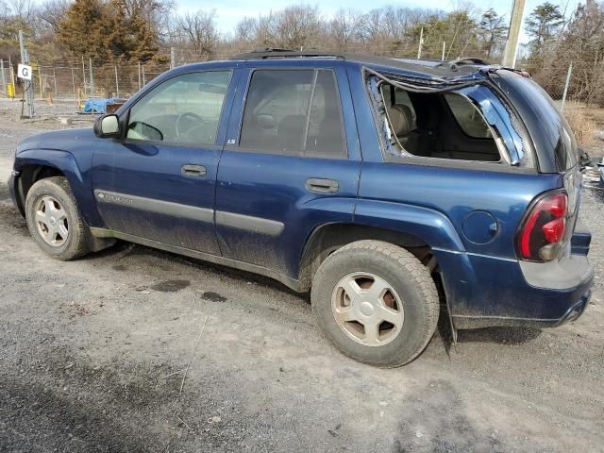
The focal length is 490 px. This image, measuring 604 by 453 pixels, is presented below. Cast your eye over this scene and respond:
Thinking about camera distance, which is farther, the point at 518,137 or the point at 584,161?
the point at 584,161

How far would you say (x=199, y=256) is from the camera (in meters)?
3.80

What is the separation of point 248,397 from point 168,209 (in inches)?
64.5

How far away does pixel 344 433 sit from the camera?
2.45 metres

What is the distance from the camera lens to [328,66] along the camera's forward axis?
10.2 feet

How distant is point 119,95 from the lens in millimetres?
30406

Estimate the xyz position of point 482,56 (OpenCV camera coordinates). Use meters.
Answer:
(6.08, -5.73, 16.45)

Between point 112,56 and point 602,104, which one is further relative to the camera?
point 112,56

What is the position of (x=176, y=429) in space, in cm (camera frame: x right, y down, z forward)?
(-63, 101, 244)

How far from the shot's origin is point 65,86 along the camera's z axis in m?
34.5

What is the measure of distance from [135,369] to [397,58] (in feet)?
8.71

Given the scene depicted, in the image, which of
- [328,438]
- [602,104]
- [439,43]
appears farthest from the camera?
[439,43]

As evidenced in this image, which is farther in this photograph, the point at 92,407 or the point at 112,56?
the point at 112,56

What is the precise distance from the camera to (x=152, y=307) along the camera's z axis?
12.2ft

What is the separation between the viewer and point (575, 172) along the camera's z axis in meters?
3.01

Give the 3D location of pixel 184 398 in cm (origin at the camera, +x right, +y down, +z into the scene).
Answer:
(-64, 94, 267)

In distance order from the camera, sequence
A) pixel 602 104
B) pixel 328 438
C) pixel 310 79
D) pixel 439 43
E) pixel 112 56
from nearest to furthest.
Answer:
pixel 328 438 → pixel 310 79 → pixel 602 104 → pixel 439 43 → pixel 112 56

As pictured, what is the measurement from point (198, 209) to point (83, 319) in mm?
1136

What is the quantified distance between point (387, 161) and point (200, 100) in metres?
1.59

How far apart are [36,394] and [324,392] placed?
1.57 m

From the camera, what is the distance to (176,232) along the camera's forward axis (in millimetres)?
3775

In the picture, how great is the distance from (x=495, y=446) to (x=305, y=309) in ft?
5.73

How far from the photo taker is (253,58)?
137 inches
